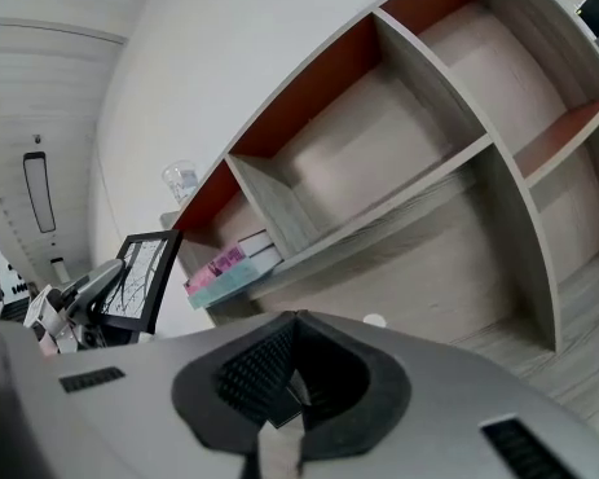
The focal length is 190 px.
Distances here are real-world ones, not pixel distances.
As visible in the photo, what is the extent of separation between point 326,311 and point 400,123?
1.358ft

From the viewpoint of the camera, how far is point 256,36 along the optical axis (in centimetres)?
32.7

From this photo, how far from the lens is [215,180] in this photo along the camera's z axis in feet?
1.161

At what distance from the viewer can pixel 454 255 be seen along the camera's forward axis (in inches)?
11.59

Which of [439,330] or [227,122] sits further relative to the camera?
[227,122]

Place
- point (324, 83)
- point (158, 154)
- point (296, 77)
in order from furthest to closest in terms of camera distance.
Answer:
point (158, 154) > point (324, 83) > point (296, 77)

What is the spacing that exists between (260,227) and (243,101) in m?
0.317

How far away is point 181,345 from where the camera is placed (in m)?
0.070

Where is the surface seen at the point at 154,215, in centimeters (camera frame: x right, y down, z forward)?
(-63.7, -9.2, 73.5)

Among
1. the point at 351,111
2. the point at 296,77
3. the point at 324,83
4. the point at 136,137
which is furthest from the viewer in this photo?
the point at 136,137

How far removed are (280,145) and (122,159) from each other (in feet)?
3.627

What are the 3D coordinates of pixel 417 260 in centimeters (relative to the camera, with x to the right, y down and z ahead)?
(21.3, 4.2, 32.7)

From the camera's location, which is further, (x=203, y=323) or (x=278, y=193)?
(x=203, y=323)

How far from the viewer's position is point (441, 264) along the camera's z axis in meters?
0.309

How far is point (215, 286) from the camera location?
0.339 meters

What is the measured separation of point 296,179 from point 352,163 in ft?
0.393

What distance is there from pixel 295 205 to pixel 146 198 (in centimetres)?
78.3

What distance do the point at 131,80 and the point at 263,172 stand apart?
1.141m

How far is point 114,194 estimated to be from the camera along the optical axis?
3.264ft

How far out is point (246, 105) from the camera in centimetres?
39.7

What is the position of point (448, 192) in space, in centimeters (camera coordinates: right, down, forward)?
(24.5, -7.2, 27.1)

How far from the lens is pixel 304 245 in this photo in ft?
1.121

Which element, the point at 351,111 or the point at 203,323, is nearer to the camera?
the point at 351,111
